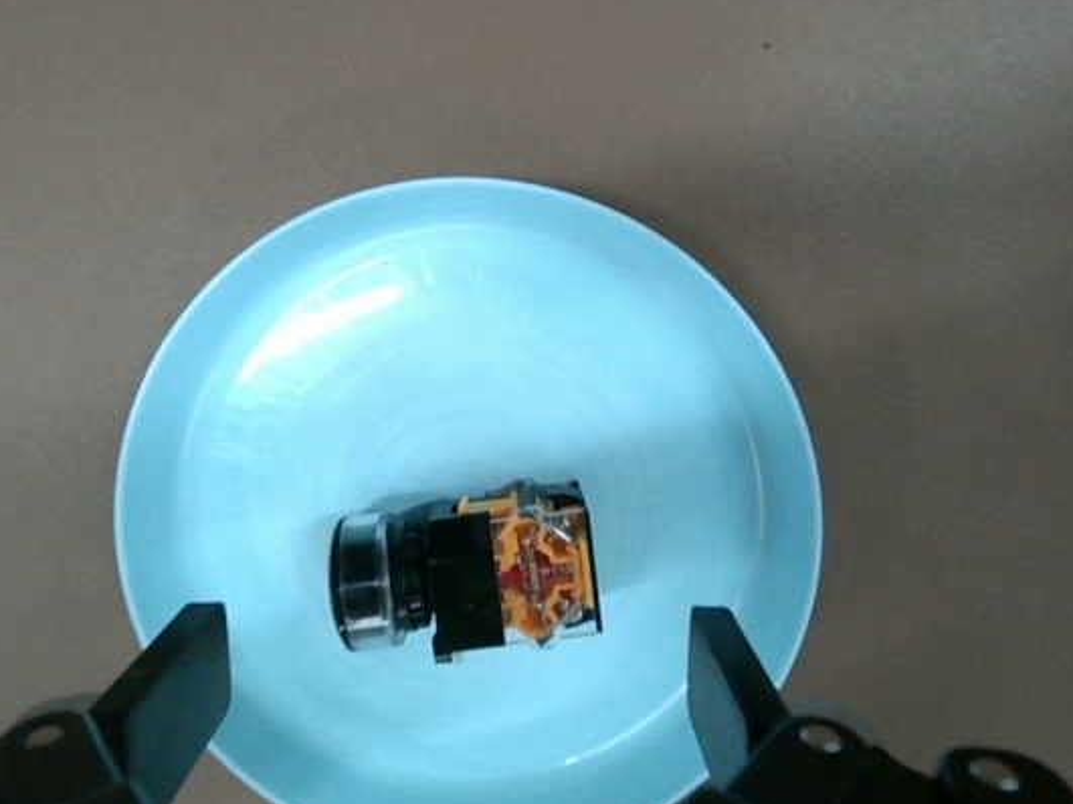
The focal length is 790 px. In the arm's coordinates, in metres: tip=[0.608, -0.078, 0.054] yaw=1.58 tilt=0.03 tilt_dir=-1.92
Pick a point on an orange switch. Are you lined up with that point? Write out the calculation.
Orange switch: pixel (471, 578)
Spot straight below the gripper: (469, 595)
Gap right in the picture ≈ 0.000 m
Gap up in the picture ≈ 0.004 m
Picture right, in the arm's axes = (cos(yaw), sin(yaw)) = (cos(1.58), sin(1.58)) = (-0.009, 1.000)
Picture up, in the arm's axes = (-sin(yaw), cos(yaw)) = (-1.000, -0.009)
Move = gap right · picture right + gap up · picture up = 0.000 · (-0.009, 1.000) + 0.004 · (-1.000, -0.009) = (-0.004, 0.000) m
New position = tip + move = (0.608, -0.078) + (-0.004, 0.000) = (0.604, -0.078) m
Length of the move = √((-0.004)² + 0.000²) = 0.004 m
Lined up (within 0.02 m)? 0.004 < 0.02, so yes
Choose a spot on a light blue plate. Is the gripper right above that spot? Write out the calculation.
Light blue plate: pixel (461, 328)
Spot straight below the gripper: (469, 595)
Gap right in the picture ≈ -0.002 m
Gap up in the picture ≈ 0.065 m
Picture right, in the arm's axes = (cos(yaw), sin(yaw)) = (cos(1.58), sin(1.58)) = (-0.009, 1.000)
Picture up, in the arm's axes = (-sin(yaw), cos(yaw)) = (-1.000, -0.009)
Move = gap right · picture right + gap up · picture up = -0.002 · (-0.009, 1.000) + 0.065 · (-1.000, -0.009) = (-0.065, -0.003) m
New position = tip + move = (0.608, -0.078) + (-0.065, -0.003) = (0.543, -0.081) m
Length of the move = √((-0.065)² + (-0.003)²) = 0.065 m
Lined up (within 0.02 m)? 0.065 ≥ 0.02, so no
